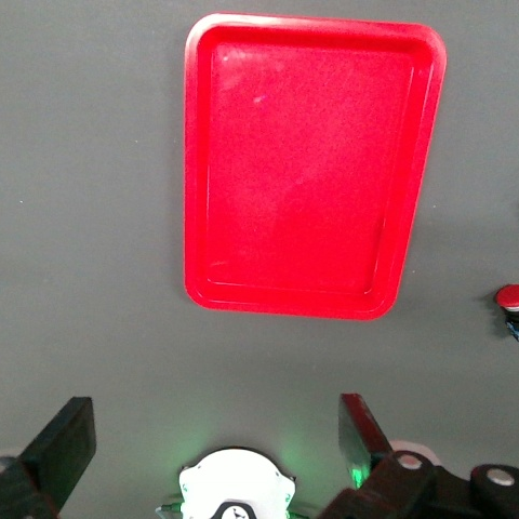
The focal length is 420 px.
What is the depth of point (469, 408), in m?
0.604
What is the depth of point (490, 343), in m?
0.563
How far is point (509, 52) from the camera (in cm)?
43.3
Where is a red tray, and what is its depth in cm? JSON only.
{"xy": [305, 163], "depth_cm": 48.7}
